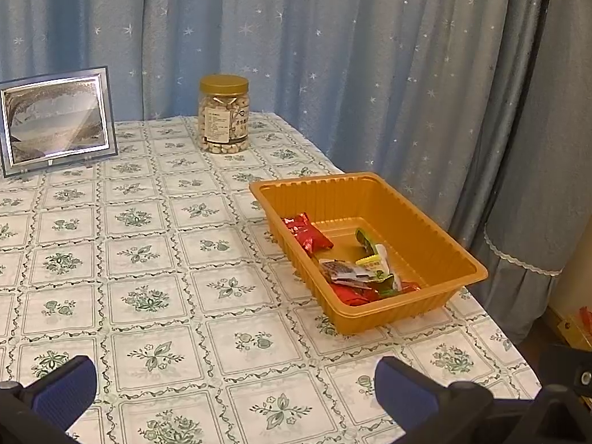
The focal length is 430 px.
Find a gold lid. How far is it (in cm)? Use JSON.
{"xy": [223, 84], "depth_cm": 76.0}
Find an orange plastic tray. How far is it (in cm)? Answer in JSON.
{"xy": [343, 203], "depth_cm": 63.5}
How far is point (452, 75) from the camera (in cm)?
120.6
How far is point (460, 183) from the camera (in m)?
1.385
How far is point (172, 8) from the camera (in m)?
0.870
